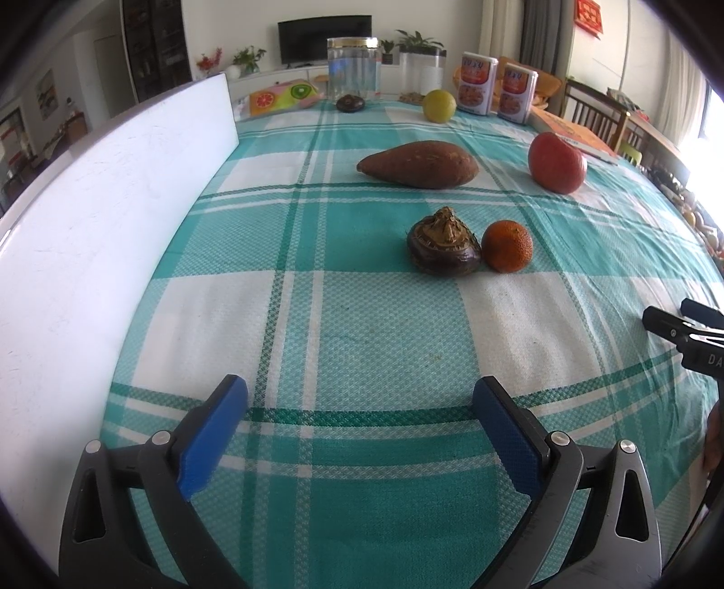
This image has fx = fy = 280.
estimated 3D distance, pixel column 413, row 253 to pixel column 169, row 341 - 14.0 centimeters
camera-to-pixel column 184, row 430 distance - 6.7 centimeters
d_depth(pixel column 502, row 165, pixel column 407, row 525) - 17.2 centimeters
pixel column 266, row 101 z-depth - 34.7 centimeters
pixel column 169, row 341 camera distance - 12.4 centimeters
farther target (pixel column 289, row 372, pixel column 413, row 253) - pixel column 413, row 253
